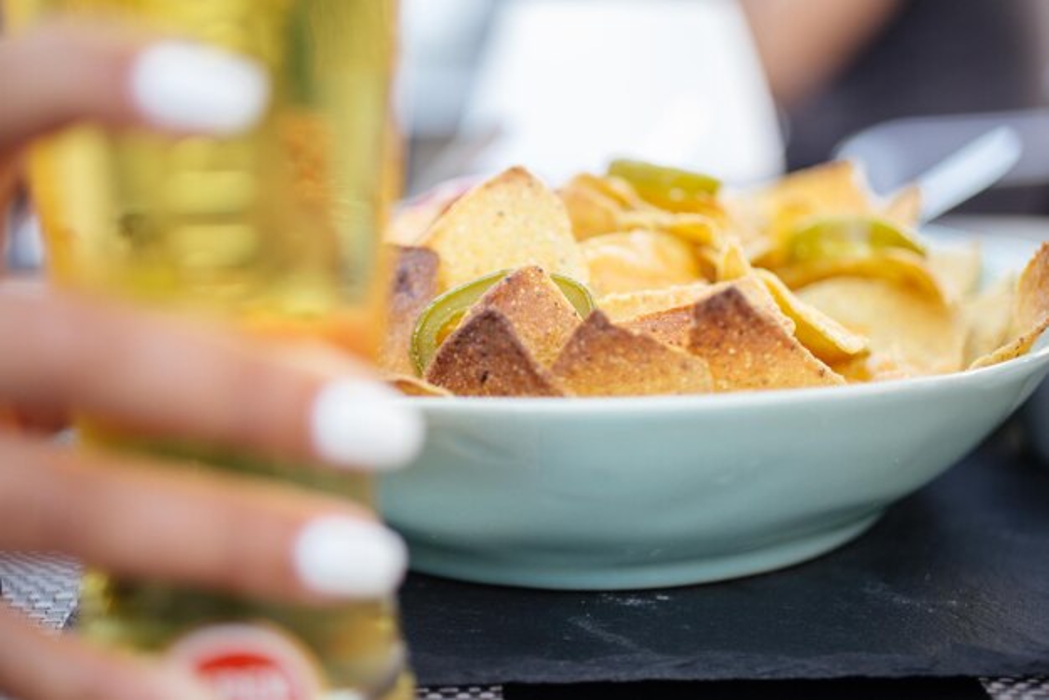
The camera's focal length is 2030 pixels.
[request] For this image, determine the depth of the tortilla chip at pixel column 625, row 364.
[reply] 51.1 centimeters.
